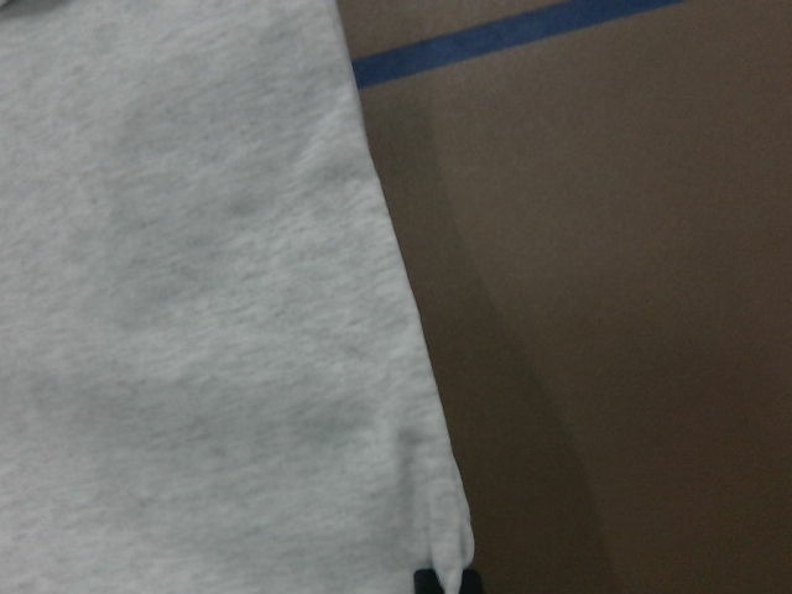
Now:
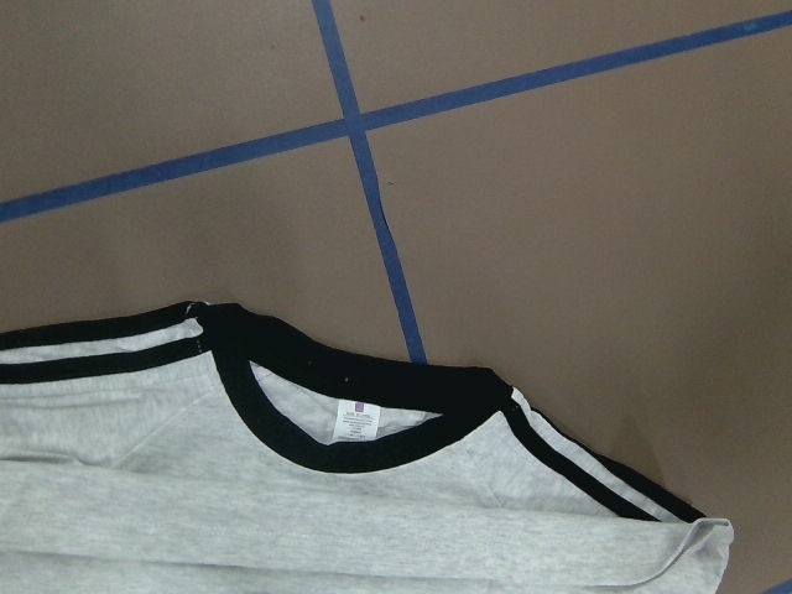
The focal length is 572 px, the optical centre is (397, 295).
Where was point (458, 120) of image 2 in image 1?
out of view
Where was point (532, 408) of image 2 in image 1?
out of view
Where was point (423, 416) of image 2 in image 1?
out of view
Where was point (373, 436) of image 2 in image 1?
out of view
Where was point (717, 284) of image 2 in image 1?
out of view
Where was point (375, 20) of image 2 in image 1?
out of view
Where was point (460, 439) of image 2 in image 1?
out of view
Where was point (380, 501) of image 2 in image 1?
out of view
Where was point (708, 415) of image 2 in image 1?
out of view
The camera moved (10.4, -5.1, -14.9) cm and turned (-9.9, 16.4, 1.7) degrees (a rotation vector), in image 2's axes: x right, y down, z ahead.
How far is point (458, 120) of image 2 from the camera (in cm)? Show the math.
In image 1: out of view, so can't triangulate
Depth ≈ 34.7 cm
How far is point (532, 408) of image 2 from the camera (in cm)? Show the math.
In image 1: out of view, so can't triangulate
Depth ≈ 36.1 cm
